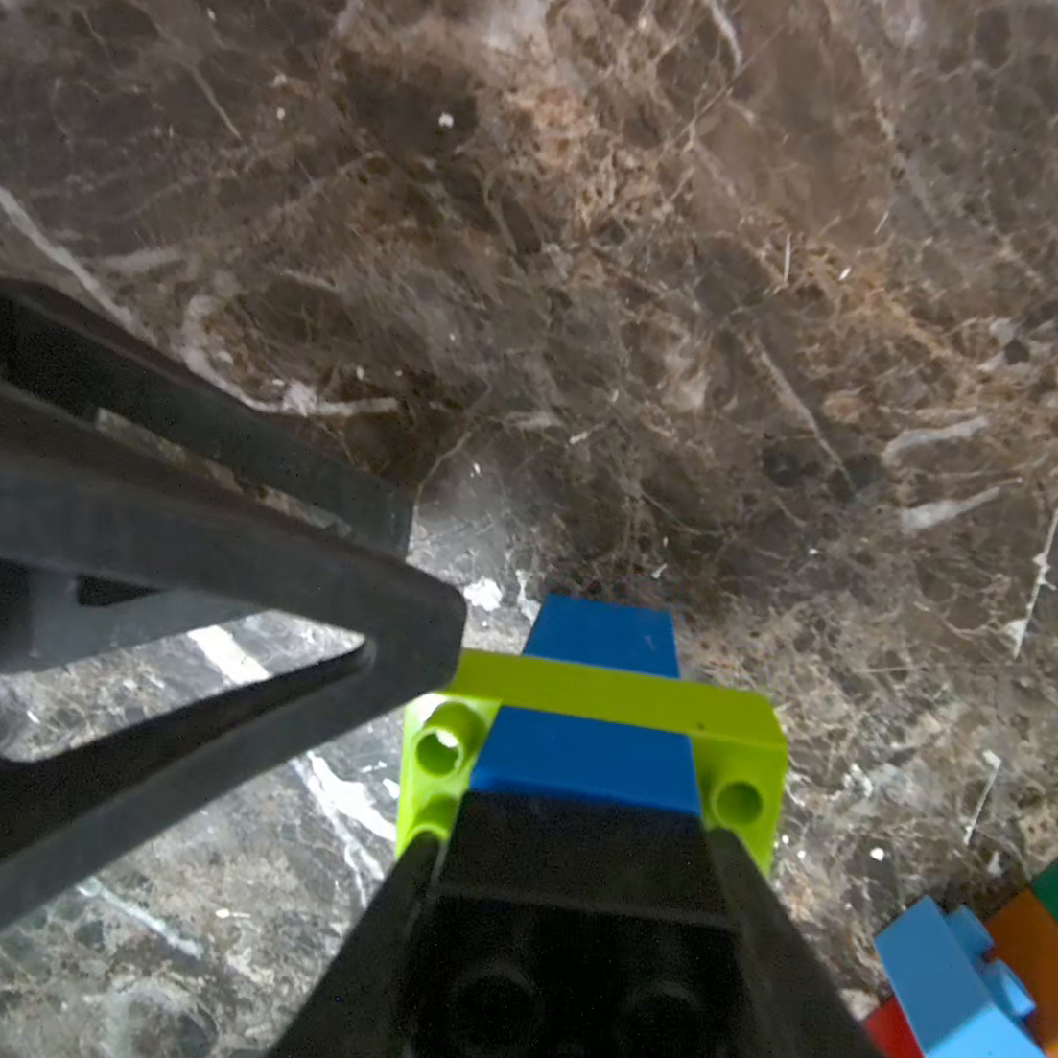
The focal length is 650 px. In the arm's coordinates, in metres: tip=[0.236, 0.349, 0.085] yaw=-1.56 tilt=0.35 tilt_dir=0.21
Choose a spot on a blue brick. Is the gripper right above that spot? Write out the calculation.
Blue brick: pixel (967, 1005)
Spot straight below the gripper: (575, 869)
Offset right in the picture: about 0.083 m
Offset up in the picture: about -0.058 m
Picture right, in the arm's axes = (cos(yaw), sin(yaw)) = (cos(-1.56), sin(-1.56)) = (0.011, -1.000)
Picture up, in the arm's axes = (-sin(yaw), cos(yaw)) = (1.000, 0.011)
Move = offset right * picture right + offset up * picture up = 0.083 * (0.011, -1.000) + (-0.058) * (1.000, 0.011) = (-0.057, -0.084) m
Goal = tip + move = (0.236, 0.349) + (-0.057, -0.084) = (0.179, 0.265) m
Distance to move = sqrt((-0.057)^2 + (-0.084)^2) = 0.102 m
Lined up (within 0.02 m)? 0.102 >= 0.02, so no
